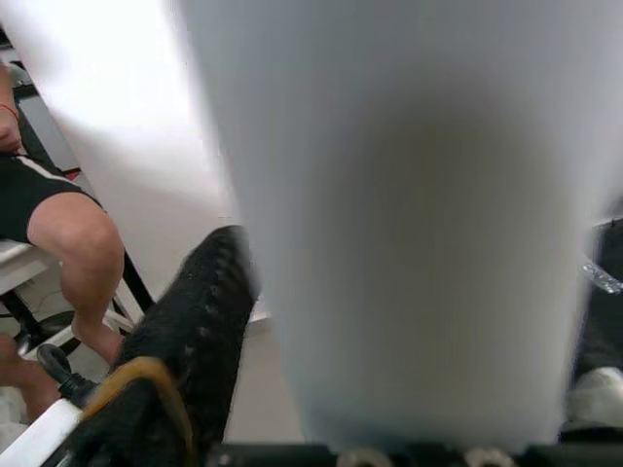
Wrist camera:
**What is the direct line distance between the surface at 424,302 and the surface at 151,409?**
about 0.047 meters

**I'd like to know the distance between the surface at 356,420 and the surface at 461,196.**
about 0.039 meters

**What's the camera depth reading for the surface at 445,161?**
about 0.047 meters

**the depth at the surface at 424,302?**
about 0.056 meters

